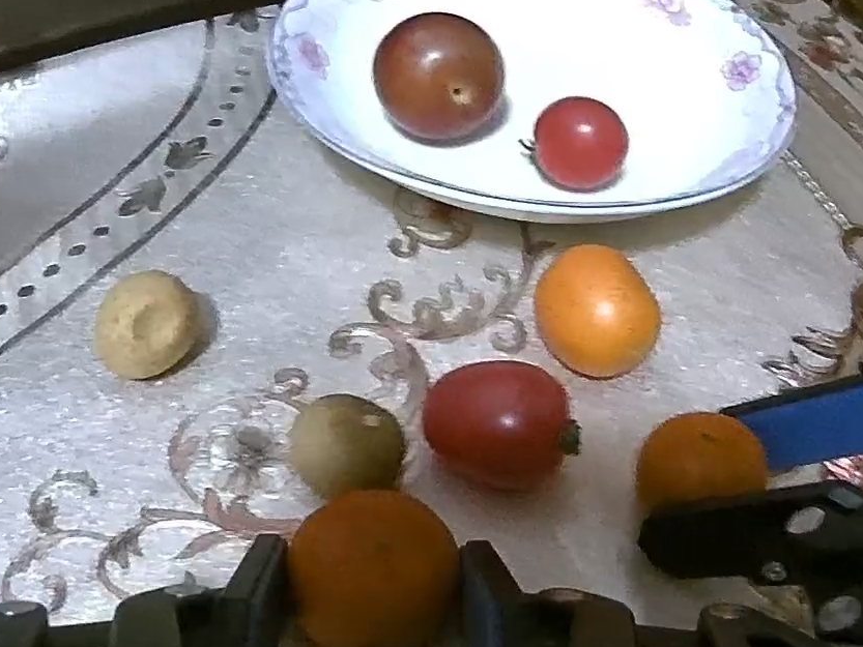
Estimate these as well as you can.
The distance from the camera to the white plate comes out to 28 centimetres.
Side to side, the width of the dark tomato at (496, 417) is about 3 centimetres.
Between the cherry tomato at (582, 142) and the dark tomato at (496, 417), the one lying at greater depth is the cherry tomato.
